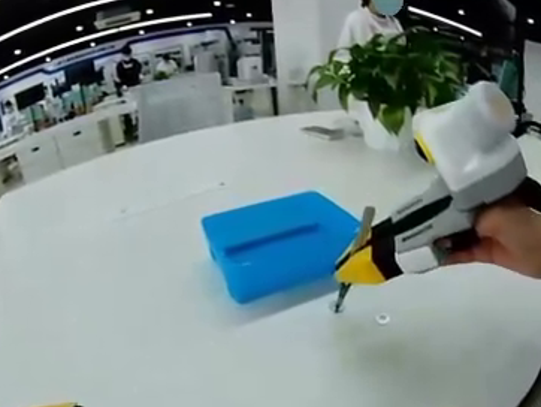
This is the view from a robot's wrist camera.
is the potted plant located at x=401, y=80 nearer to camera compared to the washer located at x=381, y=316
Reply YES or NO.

NO

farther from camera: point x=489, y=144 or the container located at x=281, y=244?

container located at x=281, y=244

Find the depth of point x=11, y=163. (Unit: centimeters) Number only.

290.5

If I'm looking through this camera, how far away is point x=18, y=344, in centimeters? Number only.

26.7

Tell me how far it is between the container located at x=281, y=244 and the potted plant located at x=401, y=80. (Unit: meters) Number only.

0.509

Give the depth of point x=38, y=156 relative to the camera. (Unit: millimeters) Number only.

2035

